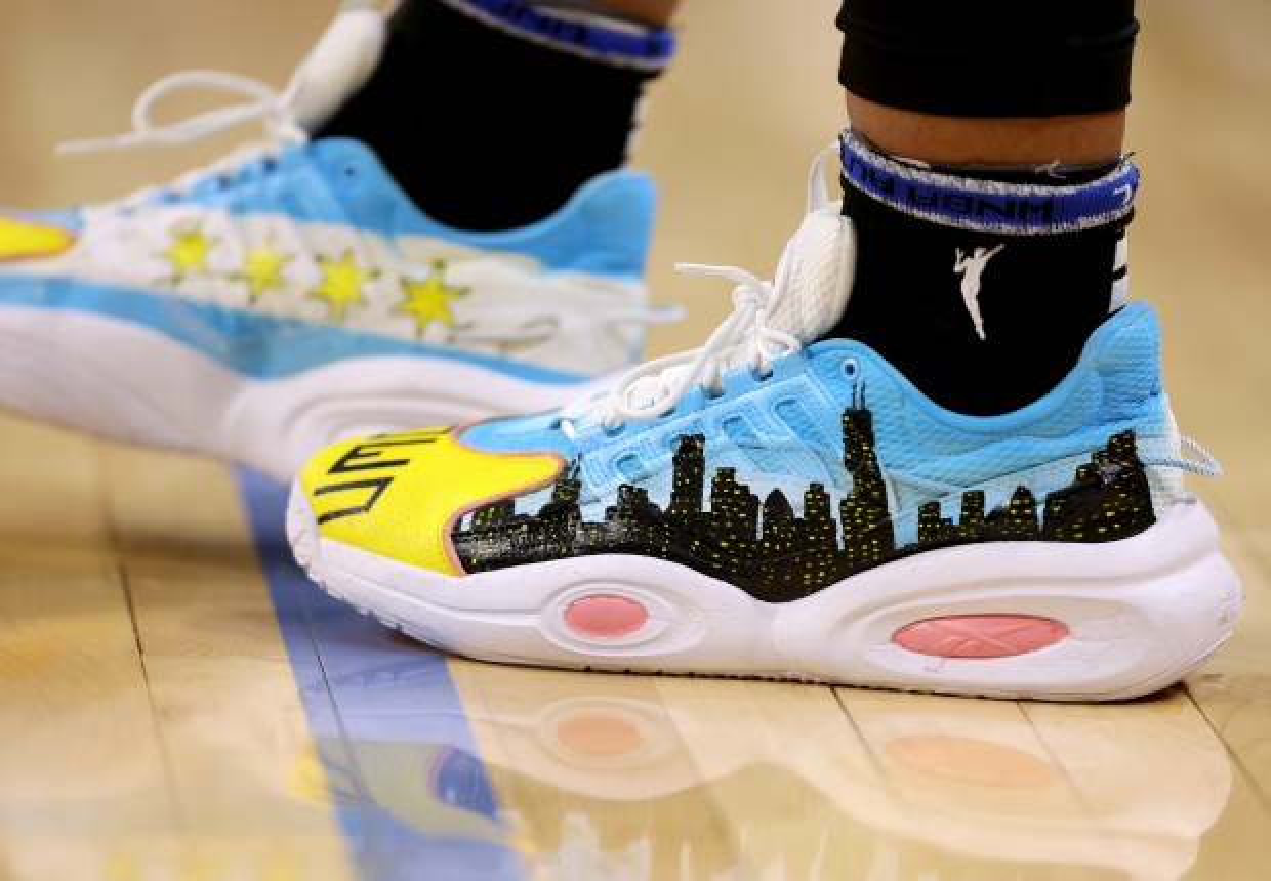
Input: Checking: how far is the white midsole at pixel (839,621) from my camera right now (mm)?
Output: It's 1075mm away.
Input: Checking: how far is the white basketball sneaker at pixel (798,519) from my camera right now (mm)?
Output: It's 1071mm away.
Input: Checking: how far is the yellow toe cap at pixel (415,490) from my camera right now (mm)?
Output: It's 1110mm away.
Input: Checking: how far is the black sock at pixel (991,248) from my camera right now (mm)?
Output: It's 1045mm away.
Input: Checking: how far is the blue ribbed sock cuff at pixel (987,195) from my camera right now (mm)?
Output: It's 1038mm away.
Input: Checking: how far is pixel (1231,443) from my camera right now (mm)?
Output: It's 1399mm away.
